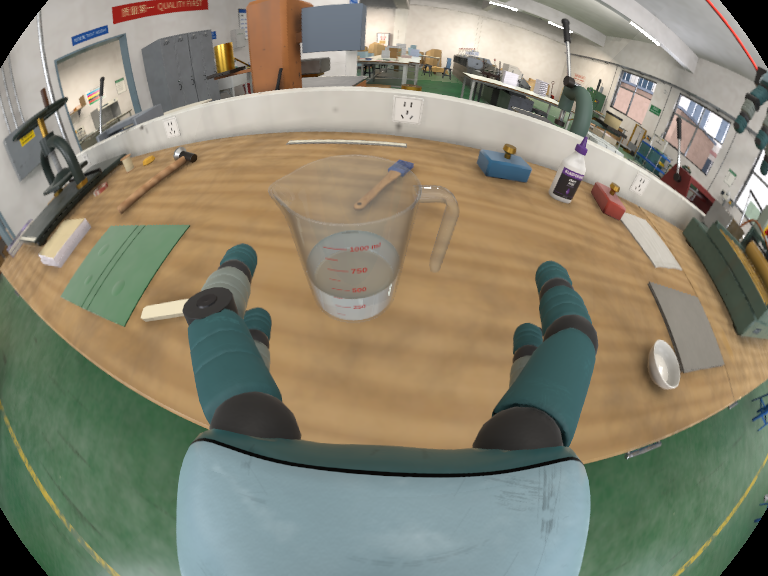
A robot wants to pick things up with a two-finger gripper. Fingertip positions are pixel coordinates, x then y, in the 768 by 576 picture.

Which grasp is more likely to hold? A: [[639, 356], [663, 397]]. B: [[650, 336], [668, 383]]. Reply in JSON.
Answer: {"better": "A", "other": "misses"}

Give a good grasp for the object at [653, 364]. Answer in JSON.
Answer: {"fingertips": [[640, 352], [661, 399]]}

